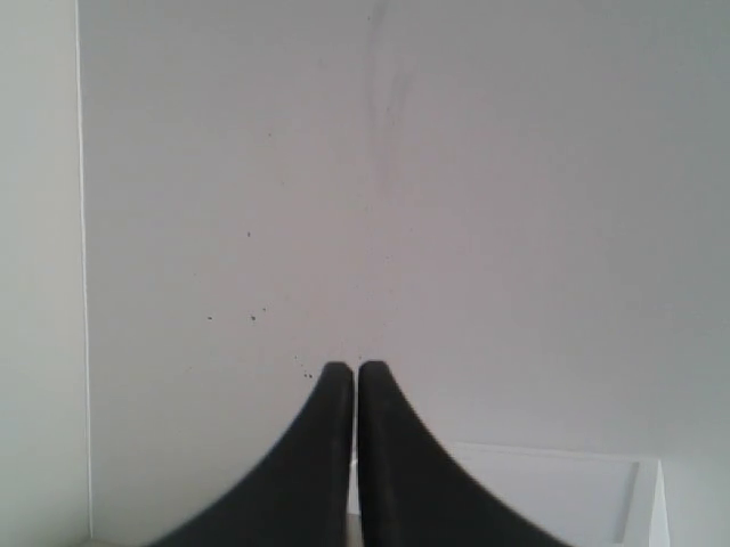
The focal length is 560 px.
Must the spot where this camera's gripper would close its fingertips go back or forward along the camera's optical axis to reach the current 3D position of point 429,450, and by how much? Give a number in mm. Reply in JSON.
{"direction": "back", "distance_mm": 37}

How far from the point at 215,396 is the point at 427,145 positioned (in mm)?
491

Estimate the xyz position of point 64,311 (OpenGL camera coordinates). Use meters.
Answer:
(-0.479, -0.098, -0.910)

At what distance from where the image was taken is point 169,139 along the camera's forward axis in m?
0.836

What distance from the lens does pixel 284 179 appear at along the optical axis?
0.770m

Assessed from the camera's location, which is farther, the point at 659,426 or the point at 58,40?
the point at 58,40

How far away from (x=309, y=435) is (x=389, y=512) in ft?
0.075

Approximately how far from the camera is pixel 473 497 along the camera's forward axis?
2.76 inches

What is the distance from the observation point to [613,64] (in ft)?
2.008

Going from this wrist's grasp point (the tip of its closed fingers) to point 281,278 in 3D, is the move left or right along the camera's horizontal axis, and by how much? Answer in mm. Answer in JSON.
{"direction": "left", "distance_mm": 115}

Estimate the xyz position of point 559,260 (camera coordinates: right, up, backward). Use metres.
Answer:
(0.227, -0.011, -0.653)

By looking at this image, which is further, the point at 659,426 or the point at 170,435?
the point at 170,435

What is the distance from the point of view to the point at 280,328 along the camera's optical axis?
799 millimetres

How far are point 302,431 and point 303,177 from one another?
68.6 centimetres

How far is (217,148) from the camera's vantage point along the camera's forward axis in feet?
2.647

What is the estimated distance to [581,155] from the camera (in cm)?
63.2

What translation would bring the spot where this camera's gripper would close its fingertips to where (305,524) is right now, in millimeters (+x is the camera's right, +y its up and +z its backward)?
(-6, 2, 58)

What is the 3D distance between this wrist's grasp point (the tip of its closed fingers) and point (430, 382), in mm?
629

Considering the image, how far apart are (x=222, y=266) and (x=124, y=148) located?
0.245 metres

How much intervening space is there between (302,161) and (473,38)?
26.4cm

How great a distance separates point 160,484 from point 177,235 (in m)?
0.409

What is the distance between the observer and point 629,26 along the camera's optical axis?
0.604 metres

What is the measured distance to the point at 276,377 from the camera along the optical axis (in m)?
0.811

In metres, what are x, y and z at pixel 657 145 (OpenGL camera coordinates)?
(0.313, 0.112, -0.603)
